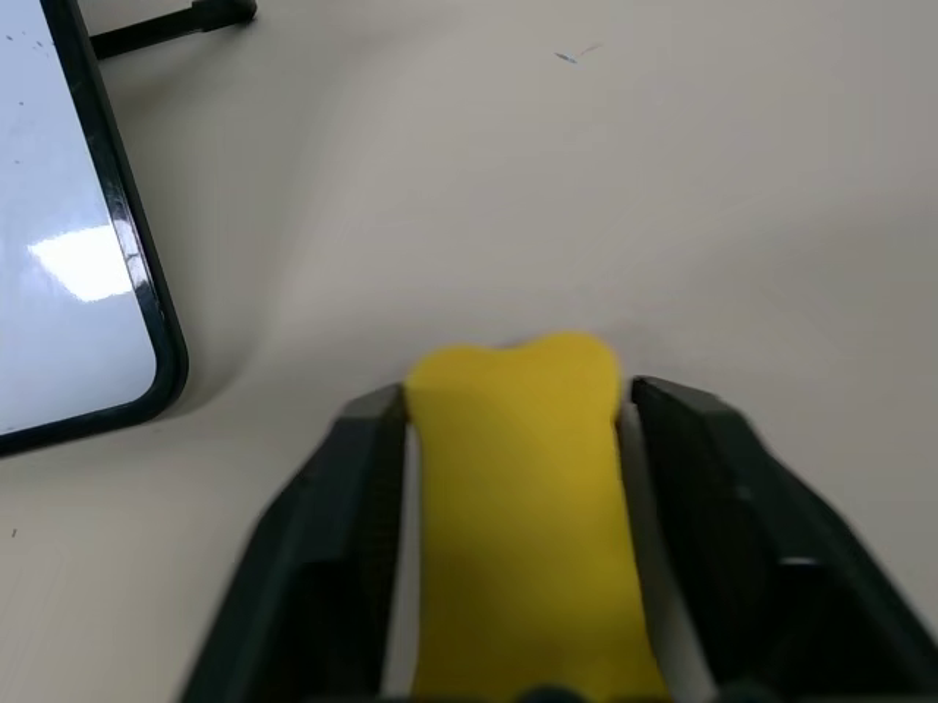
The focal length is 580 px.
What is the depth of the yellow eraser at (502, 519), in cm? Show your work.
Actual size ≈ 3.1 cm
Edge pixels: (421, 521), (627, 517)
Size in the image = √((627 - 421)² + (521 - 517)²) = 206 px
Depth = focal length × actual size / size in the image = 580 × 3.1 / 206 = 8.7 cm
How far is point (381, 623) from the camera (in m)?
0.075
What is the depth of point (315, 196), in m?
0.140
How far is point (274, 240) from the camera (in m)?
0.136
